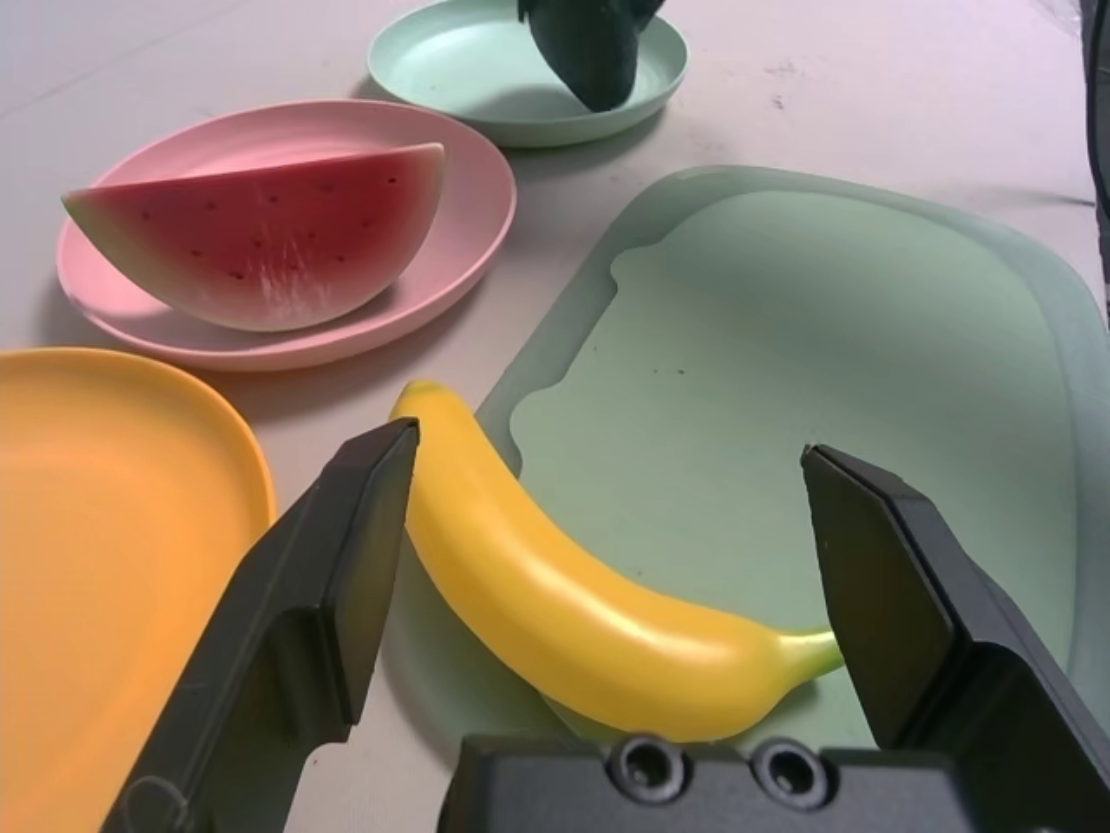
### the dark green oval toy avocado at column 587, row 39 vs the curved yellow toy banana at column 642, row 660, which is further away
The dark green oval toy avocado

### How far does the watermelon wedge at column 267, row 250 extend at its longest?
Roughly 113mm

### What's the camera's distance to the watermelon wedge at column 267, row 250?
Roughly 251mm

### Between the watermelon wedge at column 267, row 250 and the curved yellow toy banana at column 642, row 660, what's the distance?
Roughly 195mm

